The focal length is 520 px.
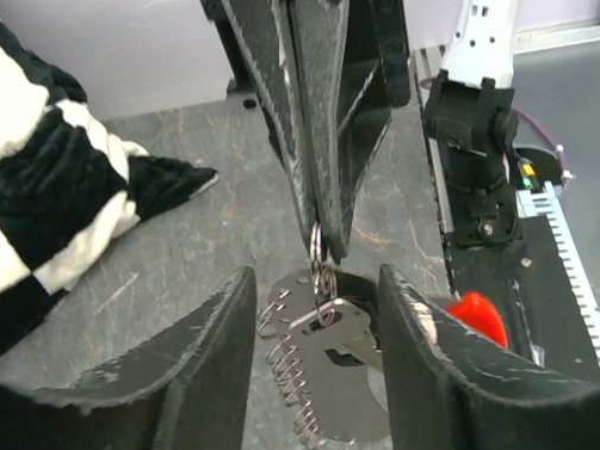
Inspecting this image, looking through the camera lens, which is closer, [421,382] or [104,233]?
[421,382]

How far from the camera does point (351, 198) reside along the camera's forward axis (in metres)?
0.168

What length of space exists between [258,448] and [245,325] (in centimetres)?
39.2

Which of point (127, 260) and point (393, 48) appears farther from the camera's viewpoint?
point (127, 260)

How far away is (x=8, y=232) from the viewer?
21.88 inches

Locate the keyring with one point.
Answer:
(319, 248)

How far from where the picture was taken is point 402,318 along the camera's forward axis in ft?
0.344

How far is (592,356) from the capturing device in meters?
0.443

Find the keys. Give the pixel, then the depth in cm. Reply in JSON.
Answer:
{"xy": [346, 326], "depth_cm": 15.6}

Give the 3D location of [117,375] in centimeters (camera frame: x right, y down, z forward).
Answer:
(-2.7, 2.3, 7.9)

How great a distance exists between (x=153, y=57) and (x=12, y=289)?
45.0cm

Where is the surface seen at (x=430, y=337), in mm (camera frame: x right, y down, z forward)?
(24, 20, 94)

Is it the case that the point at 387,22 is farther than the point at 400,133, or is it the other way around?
the point at 400,133

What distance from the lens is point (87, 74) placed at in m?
0.879

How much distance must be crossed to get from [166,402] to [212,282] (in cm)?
54.9

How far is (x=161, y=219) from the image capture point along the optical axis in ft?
2.304

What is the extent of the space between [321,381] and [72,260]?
52.3 cm

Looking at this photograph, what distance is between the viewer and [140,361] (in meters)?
0.086

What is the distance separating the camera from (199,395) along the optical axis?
78 millimetres
